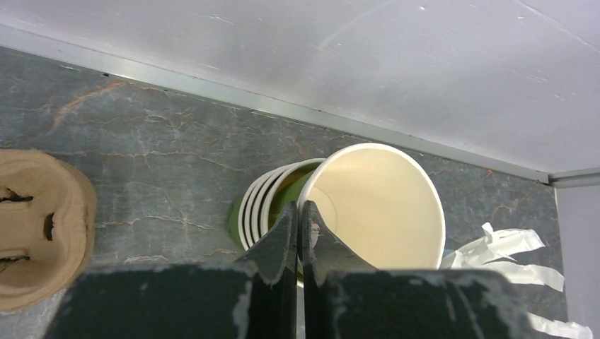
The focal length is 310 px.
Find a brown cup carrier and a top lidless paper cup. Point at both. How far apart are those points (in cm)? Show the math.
Brown cup carrier: pixel (38, 227), depth ≈ 24.1 cm
Top lidless paper cup: pixel (378, 205), depth ≈ 20.1 cm
Gap in the image plane ≈ 26.1 cm
Depth gap = 24.1 - 20.1 = 4.0 cm
Total distance = √(gap in the image plane² + depth gap²) = √(26.1² + 4.0²) = 26.4 cm
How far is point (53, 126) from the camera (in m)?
0.287
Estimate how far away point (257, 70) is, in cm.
34.3
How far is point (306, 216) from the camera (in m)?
0.121
